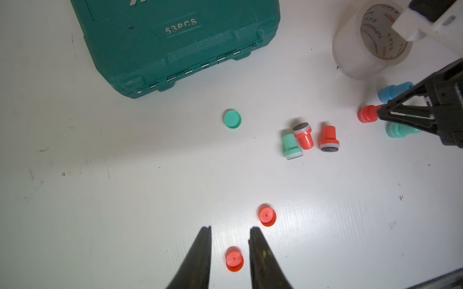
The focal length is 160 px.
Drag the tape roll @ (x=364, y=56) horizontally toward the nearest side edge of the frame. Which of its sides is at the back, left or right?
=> left
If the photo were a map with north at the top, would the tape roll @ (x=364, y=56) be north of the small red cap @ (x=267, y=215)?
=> yes
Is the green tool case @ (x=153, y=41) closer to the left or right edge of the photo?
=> left
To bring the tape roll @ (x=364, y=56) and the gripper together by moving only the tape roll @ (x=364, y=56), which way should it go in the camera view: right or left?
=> left
